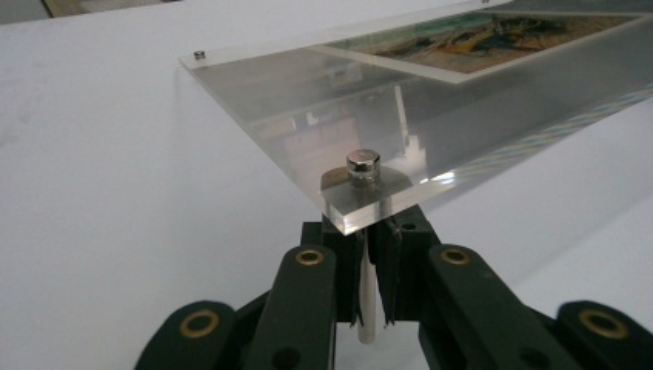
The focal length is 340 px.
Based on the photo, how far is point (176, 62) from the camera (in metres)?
0.257

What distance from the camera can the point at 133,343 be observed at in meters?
0.120

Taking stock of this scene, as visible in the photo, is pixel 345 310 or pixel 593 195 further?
pixel 593 195

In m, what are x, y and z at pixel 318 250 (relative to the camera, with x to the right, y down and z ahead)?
(-0.002, 0.015, 0.075)

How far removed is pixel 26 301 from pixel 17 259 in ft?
0.076

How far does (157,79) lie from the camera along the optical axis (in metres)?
0.240

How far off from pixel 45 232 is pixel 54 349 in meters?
0.058

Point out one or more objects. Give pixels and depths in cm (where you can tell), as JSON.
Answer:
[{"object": "acrylic panel", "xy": [324, 93]}, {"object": "metal leg", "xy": [368, 307], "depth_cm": 9.3}, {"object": "stud cap", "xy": [364, 164], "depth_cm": 8.6}]

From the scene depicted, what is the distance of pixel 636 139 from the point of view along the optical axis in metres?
0.209

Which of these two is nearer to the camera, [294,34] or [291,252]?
[291,252]

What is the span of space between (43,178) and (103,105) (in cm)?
6.5

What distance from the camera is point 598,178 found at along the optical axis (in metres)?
0.185

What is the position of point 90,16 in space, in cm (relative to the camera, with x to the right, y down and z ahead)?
(-22.3, -16.0, 31.3)

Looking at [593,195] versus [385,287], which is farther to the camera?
[593,195]

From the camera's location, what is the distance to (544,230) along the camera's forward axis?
0.159 meters

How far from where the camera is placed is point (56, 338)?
0.120m

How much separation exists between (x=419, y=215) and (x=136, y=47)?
0.286 metres

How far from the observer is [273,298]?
0.198ft
